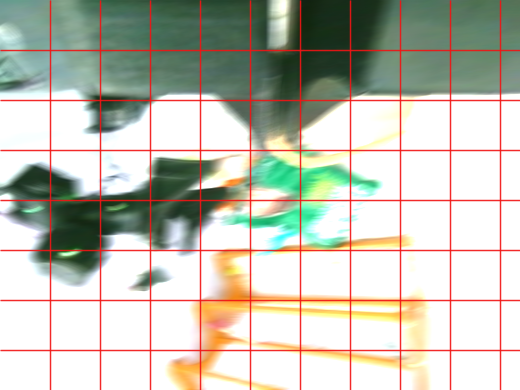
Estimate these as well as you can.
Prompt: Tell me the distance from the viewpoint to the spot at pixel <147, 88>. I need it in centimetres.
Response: About 3.3 centimeters

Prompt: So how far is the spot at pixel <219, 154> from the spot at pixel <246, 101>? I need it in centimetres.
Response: About 61.6 centimeters

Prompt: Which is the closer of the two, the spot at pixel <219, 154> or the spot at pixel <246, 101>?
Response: The spot at pixel <246, 101>

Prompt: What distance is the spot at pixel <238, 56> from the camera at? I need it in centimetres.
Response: About 3.1 centimeters

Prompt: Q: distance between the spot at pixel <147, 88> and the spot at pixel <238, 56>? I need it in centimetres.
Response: About 1.0 centimeters

